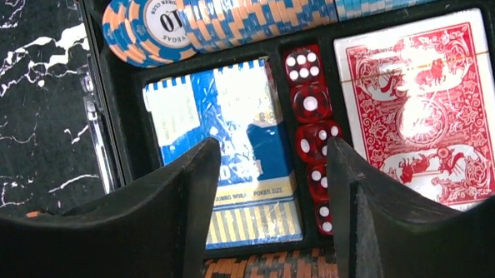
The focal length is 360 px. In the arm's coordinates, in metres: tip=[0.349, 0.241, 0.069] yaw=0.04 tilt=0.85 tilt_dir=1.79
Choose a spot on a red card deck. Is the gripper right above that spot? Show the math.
Red card deck: pixel (415, 70)
Going straight down, the gripper lands at: (282, 137)
Error right in the picture ≈ 0.060 m
Error up in the picture ≈ 0.031 m
Picture right, in the arm's axes = (cos(yaw), sin(yaw)) = (cos(0.04), sin(0.04)) = (0.999, 0.040)
Picture up, in the arm's axes = (-sin(yaw), cos(yaw)) = (-0.040, 0.999)
Move = error right × picture right + error up × picture up = 0.060 × (0.999, 0.040) + 0.031 × (-0.040, 0.999) = (0.059, 0.033) m
New position = tip + move = (0.349, 0.241) + (0.059, 0.033) = (0.408, 0.274) m
Distance to move = √(0.059² + 0.033²) = 0.068 m
Lined up (within 0.02 m)? 0.068 ≥ 0.02, so no
